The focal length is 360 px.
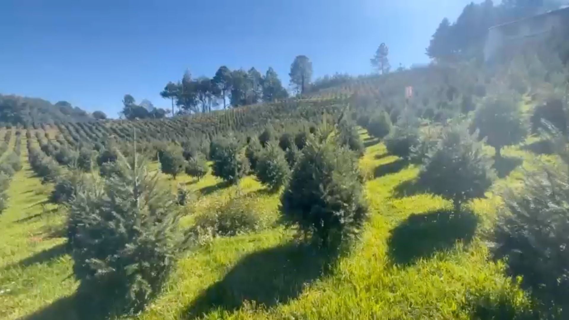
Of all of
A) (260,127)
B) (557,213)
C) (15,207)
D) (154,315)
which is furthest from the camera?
(260,127)

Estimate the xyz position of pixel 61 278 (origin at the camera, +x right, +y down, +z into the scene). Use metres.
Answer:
(-5.99, 3.19, 9.67)

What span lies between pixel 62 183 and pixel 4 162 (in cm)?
2971

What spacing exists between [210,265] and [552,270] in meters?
6.42

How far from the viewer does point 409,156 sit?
17672mm

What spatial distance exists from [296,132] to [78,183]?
63.7ft

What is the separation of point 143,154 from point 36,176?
4622 centimetres

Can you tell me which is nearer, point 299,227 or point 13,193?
point 299,227

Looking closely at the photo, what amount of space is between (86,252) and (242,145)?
26.4 metres

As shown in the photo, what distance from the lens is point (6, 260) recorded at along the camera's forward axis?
39.7ft

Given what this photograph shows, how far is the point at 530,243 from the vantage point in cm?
448

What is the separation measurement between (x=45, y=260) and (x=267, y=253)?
765 cm

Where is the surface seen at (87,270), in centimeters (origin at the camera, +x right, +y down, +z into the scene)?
(-341, 191, 623)

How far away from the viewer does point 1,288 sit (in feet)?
30.4

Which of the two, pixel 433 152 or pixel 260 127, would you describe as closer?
pixel 433 152

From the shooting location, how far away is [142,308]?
6.46 meters

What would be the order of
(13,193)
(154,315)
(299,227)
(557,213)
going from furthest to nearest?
(13,193)
(299,227)
(154,315)
(557,213)

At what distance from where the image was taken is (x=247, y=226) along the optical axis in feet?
37.0

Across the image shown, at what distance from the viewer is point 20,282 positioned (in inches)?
375

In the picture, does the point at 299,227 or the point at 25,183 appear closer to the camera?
the point at 299,227

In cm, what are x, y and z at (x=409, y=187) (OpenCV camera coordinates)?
(463, 103, 1340)

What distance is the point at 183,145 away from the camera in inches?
1821

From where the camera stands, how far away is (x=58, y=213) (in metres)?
22.8
